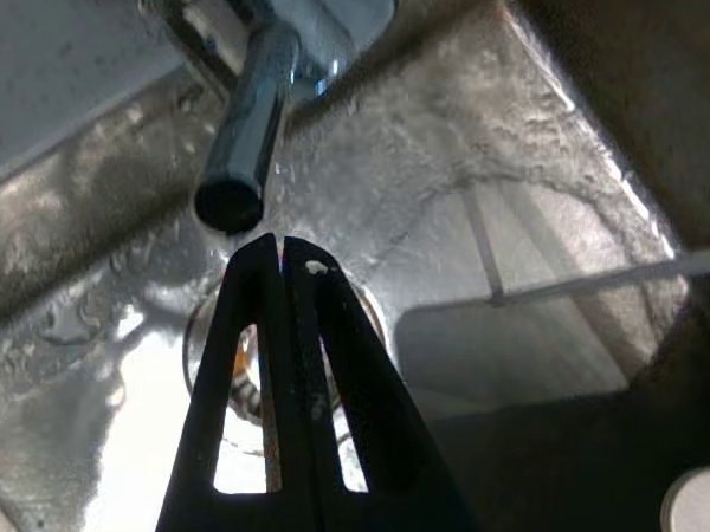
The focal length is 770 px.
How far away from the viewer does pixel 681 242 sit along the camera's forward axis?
1.635ft

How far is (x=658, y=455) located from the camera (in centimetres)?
49.5

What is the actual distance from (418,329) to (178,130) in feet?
0.589

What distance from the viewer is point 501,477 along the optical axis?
1.538 feet

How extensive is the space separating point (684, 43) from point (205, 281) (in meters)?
0.273

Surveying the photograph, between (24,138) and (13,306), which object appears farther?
(13,306)

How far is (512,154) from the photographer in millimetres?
479

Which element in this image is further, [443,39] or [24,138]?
[443,39]

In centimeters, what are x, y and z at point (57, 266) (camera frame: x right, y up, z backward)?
(-16.2, 0.0, -39.9)

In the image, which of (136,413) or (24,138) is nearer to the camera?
(24,138)

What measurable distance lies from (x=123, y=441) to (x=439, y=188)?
0.765 feet

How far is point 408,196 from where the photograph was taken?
1.521 ft

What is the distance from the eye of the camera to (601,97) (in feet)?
1.551

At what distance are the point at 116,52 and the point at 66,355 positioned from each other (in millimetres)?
235

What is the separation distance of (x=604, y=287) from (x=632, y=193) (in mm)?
59

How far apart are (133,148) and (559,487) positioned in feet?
1.041

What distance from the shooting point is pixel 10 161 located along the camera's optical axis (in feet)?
0.678

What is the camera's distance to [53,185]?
15.57 inches

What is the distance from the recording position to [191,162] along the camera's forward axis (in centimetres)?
42.5

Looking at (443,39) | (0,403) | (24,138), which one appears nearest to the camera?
(24,138)

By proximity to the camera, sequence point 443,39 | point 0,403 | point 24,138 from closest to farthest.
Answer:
point 24,138 → point 0,403 → point 443,39

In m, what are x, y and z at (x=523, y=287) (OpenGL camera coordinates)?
(0.097, -0.013, -0.480)

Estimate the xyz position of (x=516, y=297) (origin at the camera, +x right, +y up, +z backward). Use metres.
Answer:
(0.092, -0.019, -0.478)
